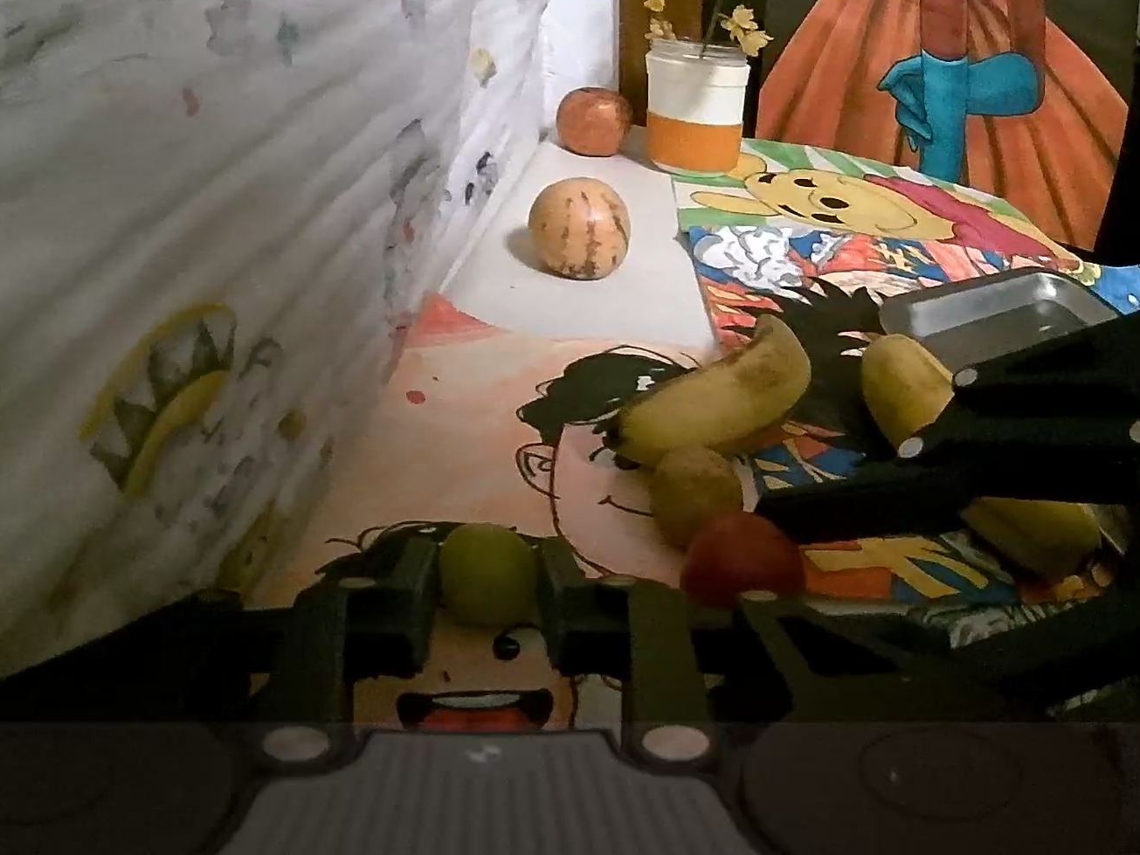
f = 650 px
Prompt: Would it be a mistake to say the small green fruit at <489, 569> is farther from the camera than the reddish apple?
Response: Yes

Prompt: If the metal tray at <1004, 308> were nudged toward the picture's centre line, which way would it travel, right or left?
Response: Left

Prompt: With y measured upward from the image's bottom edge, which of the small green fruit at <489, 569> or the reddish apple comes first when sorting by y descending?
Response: The reddish apple

